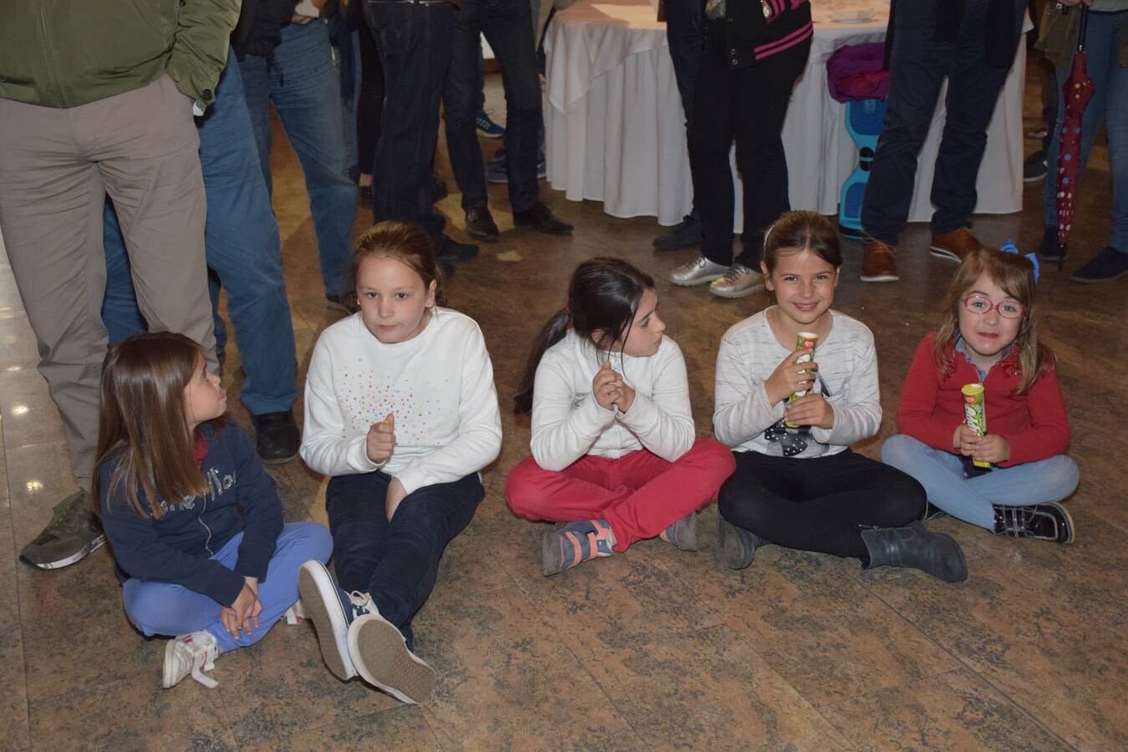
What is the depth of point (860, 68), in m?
4.52
